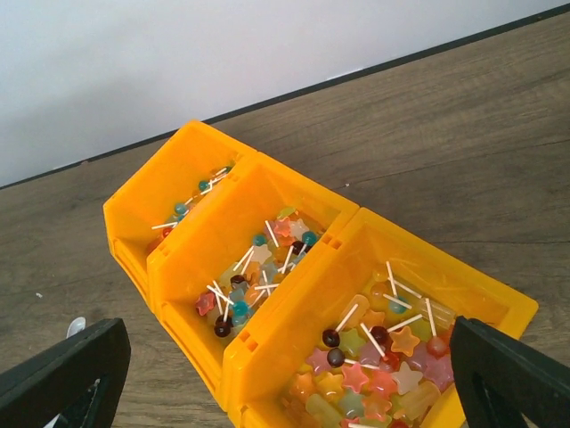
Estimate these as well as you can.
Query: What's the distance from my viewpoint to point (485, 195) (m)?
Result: About 0.306 metres
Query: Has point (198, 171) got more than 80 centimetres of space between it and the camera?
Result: No
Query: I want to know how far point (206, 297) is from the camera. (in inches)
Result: About 13.4 inches
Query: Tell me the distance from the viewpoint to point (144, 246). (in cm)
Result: About 40.9 centimetres
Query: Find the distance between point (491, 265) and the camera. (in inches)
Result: About 10.8 inches
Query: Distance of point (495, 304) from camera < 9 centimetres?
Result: No
